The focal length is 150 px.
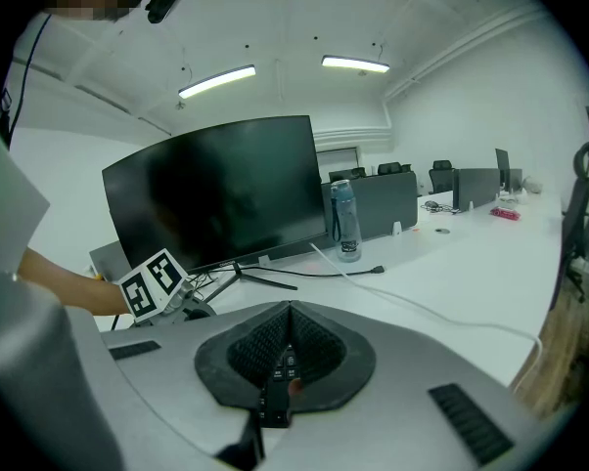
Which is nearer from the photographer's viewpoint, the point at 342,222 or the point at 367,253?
the point at 342,222

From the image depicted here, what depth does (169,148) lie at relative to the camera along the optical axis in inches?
10.10

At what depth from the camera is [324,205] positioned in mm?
430

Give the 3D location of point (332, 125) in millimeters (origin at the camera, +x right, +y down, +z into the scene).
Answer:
(843, -2405, 2724)

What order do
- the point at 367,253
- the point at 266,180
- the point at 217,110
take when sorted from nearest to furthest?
the point at 266,180
the point at 367,253
the point at 217,110

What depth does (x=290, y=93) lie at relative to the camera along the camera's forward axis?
2.436 meters

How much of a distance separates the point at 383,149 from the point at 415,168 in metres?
1.004

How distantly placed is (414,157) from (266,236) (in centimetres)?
387.2

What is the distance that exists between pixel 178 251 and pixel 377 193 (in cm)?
68.5

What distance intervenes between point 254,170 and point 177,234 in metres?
0.261

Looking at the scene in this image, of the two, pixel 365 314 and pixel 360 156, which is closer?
pixel 365 314

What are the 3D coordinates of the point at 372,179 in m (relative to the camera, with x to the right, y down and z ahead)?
(0.292, -0.208, 0.495)

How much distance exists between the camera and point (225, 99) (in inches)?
91.98

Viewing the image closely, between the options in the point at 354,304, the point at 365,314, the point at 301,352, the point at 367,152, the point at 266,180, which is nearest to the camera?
the point at 301,352

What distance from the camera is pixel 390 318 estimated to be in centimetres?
23.9

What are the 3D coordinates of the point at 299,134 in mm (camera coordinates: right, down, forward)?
(16, -271, 347)

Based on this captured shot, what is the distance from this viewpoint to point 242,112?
8.347 ft

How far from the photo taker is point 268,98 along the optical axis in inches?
96.65

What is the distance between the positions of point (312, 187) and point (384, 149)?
4123 millimetres

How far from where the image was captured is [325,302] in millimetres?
329

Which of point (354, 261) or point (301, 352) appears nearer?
point (301, 352)

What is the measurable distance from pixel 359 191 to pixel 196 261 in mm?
579

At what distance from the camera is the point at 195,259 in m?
0.355
